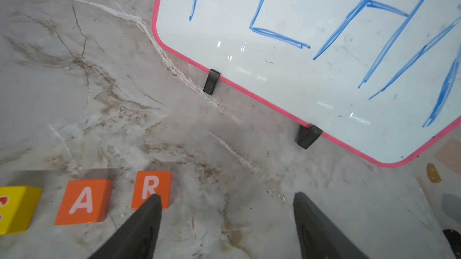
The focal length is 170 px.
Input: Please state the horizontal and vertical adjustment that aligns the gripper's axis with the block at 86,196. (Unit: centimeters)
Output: left: 11.7 centimeters and down: 3.9 centimeters
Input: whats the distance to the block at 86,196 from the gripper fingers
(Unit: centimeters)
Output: approximately 12.7 centimeters
